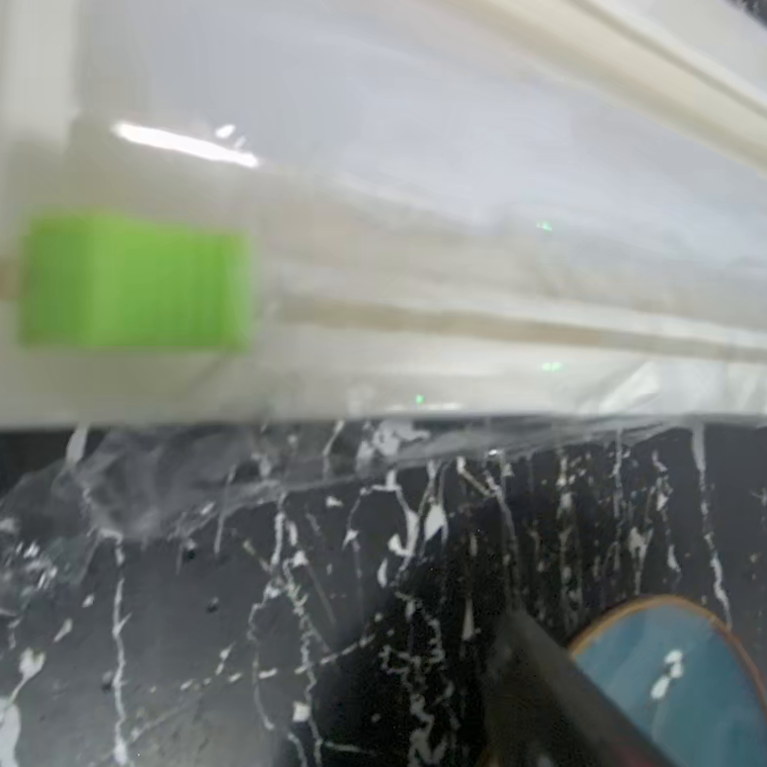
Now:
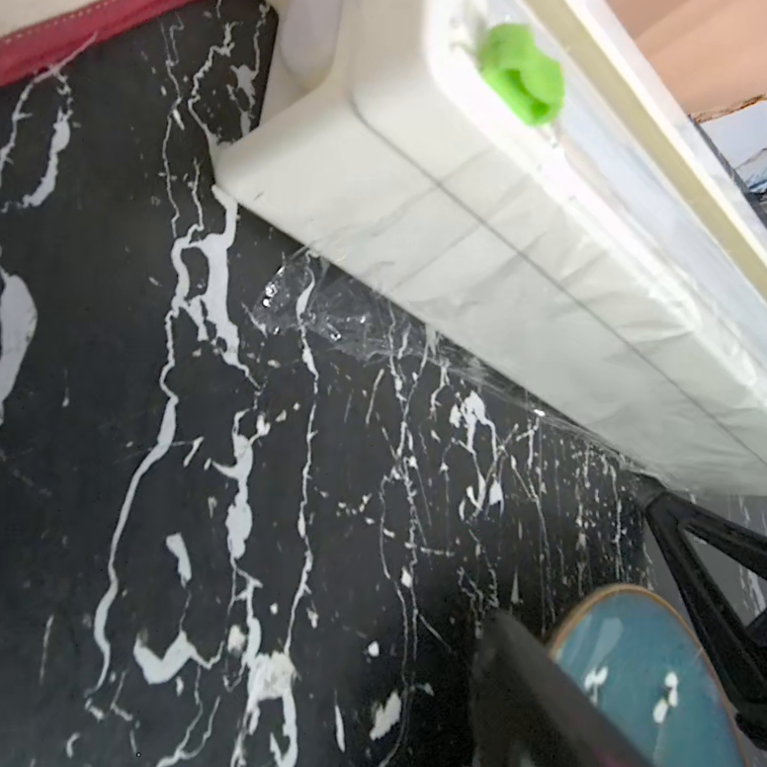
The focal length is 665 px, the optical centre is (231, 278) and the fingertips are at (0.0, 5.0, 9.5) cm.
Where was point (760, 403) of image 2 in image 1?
out of view
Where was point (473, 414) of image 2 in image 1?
[394, 437]
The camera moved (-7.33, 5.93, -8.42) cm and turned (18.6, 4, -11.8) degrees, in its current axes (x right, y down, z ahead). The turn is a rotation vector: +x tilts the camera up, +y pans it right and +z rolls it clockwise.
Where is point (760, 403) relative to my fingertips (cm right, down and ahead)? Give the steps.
Same point in image 1: out of view, so can't triangulate
Estimated depth ≈ 23.3 cm
Right of the camera ≈ 18.6 cm
Down from the camera ≈ 4.1 cm
From the fingertips = (right, down, depth) − fingertips = (18.6, 4.1, 23.3) − (0.0, 5.0, 9.5) = (18.6, -0.9, 13.8) cm
Between the fingers? no
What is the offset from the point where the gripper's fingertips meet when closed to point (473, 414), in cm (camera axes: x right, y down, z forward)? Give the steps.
Same point in image 1: (394, 437)
Lens distortion: small
Without the rotation = (394, 437) rotated by (-18.6, -4, 11.8) degrees = (302, 720)
Parallax in y = 720 − 414 = 306 px
Pixels from centre = 720 − 278 = 442 px
Depth = (focal length × move down − pixels from centre × move ahead) ÷ parallax = (665 × 5.93 − 442 × (-8.42)) ÷ 306 = (3943.45 − (-3721.64)) ÷ 306 = 7665.09 ÷ 306 = 25.0 cm
Right of the camera ≈ 9.1 cm
Down from the camera ≈ 4.8 cm
From the fingertips = (right, down, depth) − fingertips = (9.1, 4.8, 25.0) − (0.0, 5.0, 9.5) = (9.1, -0.2, 15.5) cm
Between the fingers? no
